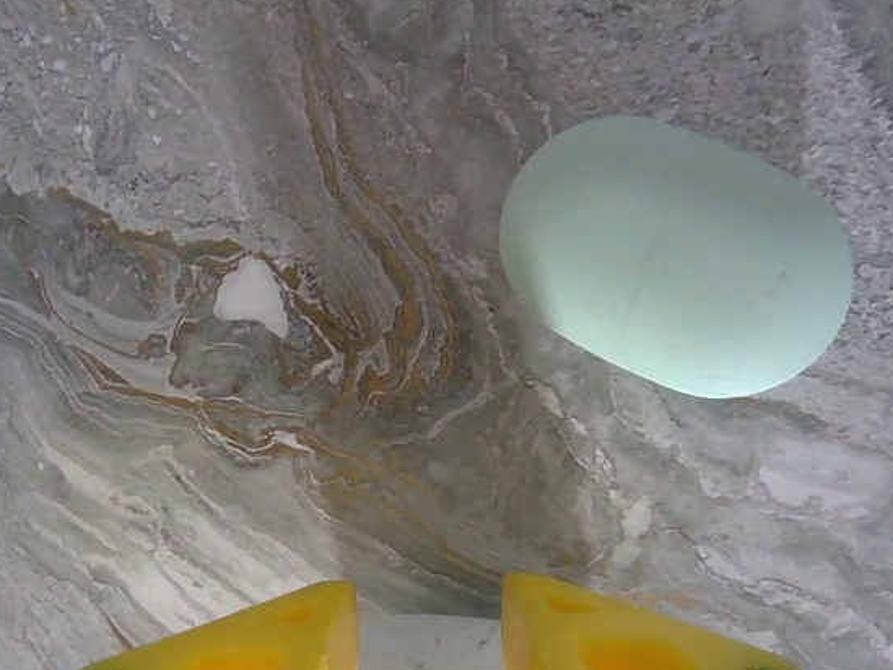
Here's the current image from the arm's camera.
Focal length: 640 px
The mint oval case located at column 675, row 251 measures 41mm across.
